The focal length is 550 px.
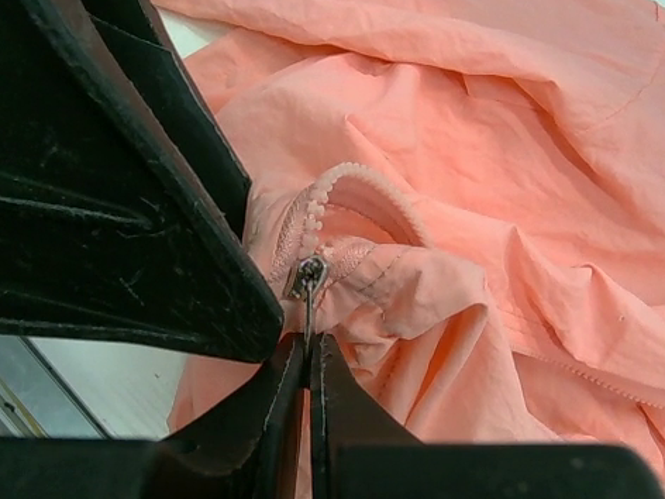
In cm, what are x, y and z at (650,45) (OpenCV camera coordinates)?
(19.1, -12.2, 33.7)

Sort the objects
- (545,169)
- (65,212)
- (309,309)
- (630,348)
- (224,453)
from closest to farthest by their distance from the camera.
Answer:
(224,453), (65,212), (309,309), (630,348), (545,169)

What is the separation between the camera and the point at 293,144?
0.265 metres

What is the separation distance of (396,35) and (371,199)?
0.601 ft

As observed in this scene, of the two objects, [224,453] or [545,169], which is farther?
[545,169]

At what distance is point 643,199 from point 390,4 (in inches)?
7.00

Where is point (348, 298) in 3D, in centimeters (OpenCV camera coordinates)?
(0.4, 1.2, 14.0)

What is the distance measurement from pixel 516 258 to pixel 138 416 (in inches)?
7.98

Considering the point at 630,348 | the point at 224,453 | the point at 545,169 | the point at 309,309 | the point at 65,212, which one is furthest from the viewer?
the point at 545,169

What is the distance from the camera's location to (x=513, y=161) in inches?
12.31

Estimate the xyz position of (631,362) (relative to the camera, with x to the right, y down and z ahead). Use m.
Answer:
(0.139, 0.053, 0.251)

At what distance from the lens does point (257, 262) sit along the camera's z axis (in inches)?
5.43

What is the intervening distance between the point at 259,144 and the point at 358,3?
0.105 meters

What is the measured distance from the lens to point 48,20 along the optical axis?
0.082 meters

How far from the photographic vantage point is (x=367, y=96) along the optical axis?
11.64 inches

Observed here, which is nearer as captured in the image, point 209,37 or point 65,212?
point 65,212

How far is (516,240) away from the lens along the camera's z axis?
24.8 centimetres

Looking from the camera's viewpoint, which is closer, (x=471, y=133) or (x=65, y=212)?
(x=65, y=212)

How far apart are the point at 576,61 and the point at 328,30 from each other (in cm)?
13.5

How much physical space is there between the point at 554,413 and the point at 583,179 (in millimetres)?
131

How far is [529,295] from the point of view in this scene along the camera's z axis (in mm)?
253

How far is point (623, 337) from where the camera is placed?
25.0cm

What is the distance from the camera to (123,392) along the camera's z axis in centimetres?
28.1
